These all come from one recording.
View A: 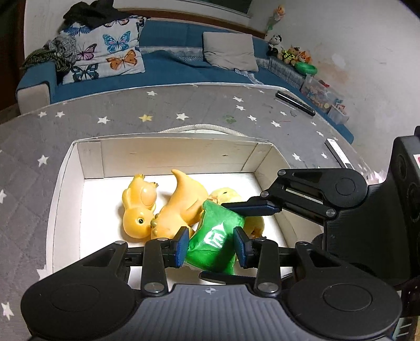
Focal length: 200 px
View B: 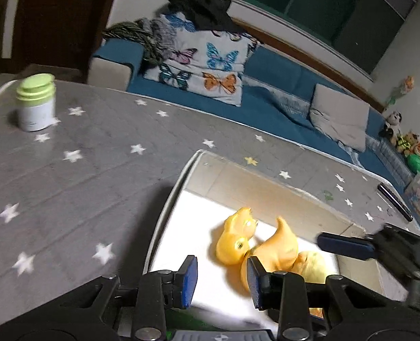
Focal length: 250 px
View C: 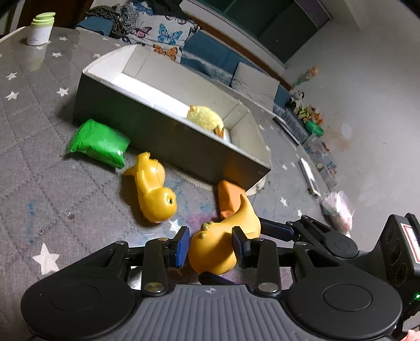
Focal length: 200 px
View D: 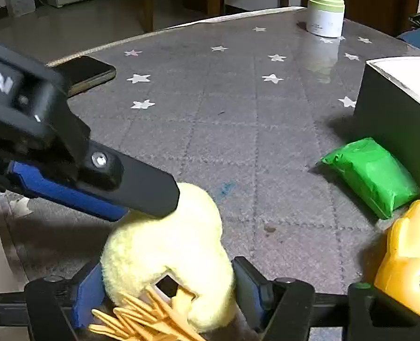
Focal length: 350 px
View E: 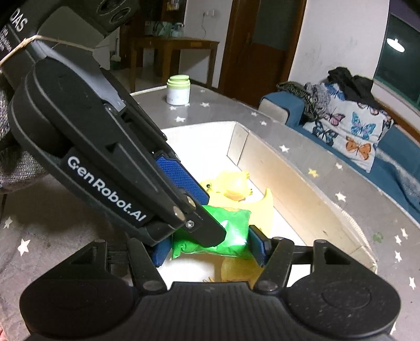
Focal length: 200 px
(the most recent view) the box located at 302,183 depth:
8.4 in.
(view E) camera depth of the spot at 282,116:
42.3 in.
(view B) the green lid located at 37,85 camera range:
11.4 in.
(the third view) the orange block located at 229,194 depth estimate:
10.2 in.
